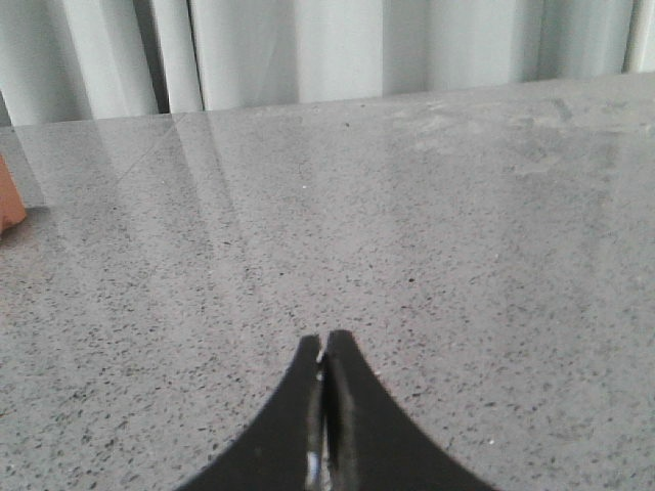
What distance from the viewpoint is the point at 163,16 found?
2.009ft

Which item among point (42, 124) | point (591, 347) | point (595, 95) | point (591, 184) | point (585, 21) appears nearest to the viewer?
point (591, 347)

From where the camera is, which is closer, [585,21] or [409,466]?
[409,466]

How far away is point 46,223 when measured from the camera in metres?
0.41

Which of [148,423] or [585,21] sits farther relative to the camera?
[585,21]

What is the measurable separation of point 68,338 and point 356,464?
249 millimetres

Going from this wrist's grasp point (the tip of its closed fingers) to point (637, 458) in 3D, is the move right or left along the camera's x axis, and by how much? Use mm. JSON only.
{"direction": "right", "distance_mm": 106}

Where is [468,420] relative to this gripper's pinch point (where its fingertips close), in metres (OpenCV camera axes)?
(0.053, 0.041, 0.080)

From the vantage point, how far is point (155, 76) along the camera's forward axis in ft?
2.19

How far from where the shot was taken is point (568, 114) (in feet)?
1.71

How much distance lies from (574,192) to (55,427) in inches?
13.62

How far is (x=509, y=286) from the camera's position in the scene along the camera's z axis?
27.0 centimetres

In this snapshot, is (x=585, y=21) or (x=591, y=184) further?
(x=585, y=21)

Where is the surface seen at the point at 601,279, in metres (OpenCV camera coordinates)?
(0.144, 0.024, 0.269)

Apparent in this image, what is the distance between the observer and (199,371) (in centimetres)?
23.5

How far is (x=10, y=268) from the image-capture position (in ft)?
1.14

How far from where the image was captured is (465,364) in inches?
8.78

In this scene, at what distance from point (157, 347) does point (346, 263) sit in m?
0.12

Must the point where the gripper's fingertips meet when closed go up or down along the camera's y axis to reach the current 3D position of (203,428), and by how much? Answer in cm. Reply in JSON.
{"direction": "down", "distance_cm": 4.7}

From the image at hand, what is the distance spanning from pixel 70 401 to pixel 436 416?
162 mm

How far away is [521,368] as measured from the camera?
218 mm

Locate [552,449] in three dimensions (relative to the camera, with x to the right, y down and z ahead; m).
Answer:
(0.080, 0.078, 0.183)

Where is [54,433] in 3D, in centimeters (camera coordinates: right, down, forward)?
(-11.6, 8.3, 21.2)

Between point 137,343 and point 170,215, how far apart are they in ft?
0.52

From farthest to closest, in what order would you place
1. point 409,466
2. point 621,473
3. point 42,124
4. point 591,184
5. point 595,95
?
1. point 42,124
2. point 595,95
3. point 591,184
4. point 621,473
5. point 409,466

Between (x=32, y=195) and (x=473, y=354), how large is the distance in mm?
430

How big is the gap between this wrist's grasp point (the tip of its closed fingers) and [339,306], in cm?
15.2
